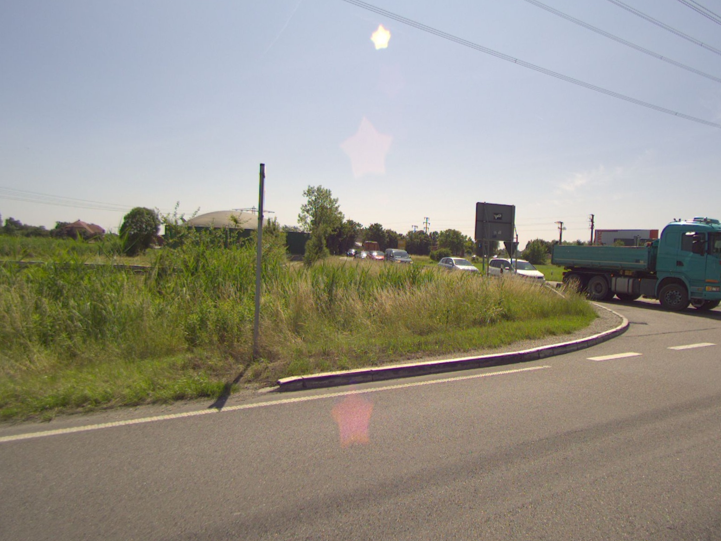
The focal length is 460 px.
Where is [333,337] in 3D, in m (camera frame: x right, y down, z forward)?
(-0.49, 1.15, 8.24)

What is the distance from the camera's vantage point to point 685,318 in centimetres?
1378

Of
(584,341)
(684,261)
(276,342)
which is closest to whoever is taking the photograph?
(276,342)

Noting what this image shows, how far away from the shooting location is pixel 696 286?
16.6 meters

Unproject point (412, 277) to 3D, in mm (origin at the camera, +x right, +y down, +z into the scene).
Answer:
(1480, 199, 12783)

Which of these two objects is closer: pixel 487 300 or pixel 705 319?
pixel 487 300

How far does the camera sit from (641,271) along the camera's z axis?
63.3ft

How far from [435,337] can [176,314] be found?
447 cm

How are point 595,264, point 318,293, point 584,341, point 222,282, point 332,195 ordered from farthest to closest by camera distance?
1. point 332,195
2. point 595,264
3. point 318,293
4. point 584,341
5. point 222,282

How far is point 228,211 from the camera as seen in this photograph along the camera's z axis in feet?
58.7

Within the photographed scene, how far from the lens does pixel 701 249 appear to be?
16.5 meters

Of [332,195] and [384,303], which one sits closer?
[384,303]

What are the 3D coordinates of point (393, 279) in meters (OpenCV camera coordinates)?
(0.89, 0.24, 12.24)

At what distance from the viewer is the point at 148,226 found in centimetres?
7360

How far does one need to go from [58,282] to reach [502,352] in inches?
293

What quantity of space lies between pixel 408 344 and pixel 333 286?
3619mm

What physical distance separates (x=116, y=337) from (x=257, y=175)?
338cm

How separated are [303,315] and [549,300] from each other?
7824 mm

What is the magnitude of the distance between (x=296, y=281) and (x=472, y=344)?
13.1 ft

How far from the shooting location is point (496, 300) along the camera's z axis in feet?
37.8

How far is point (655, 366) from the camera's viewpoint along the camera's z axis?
721 cm

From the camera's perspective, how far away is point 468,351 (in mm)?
7492

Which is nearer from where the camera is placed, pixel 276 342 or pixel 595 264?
pixel 276 342
